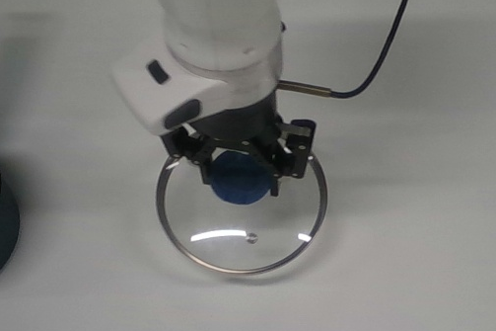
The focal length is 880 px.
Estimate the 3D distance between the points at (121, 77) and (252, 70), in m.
0.099
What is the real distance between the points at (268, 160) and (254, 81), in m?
0.136
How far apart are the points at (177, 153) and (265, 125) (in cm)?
11.6
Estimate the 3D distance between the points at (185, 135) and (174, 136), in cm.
3.1
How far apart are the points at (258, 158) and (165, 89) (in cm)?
15.2
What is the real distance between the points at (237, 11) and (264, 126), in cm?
15.9
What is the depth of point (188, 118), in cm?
65.9
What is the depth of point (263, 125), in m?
0.728
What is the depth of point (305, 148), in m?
0.761
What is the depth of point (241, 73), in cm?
63.9
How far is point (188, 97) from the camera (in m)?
0.640
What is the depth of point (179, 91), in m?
0.641
